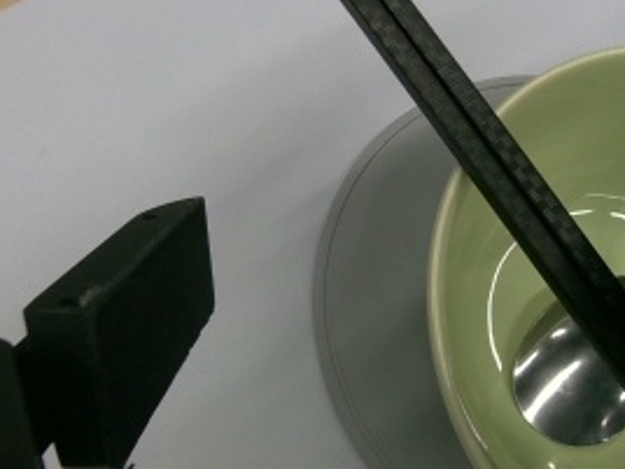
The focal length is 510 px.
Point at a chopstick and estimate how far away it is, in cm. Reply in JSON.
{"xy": [465, 120], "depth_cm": 10.3}
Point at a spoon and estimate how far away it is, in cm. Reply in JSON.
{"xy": [577, 407], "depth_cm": 14.1}
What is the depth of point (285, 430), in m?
0.154
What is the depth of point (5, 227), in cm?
16.9
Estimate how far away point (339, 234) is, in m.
0.169
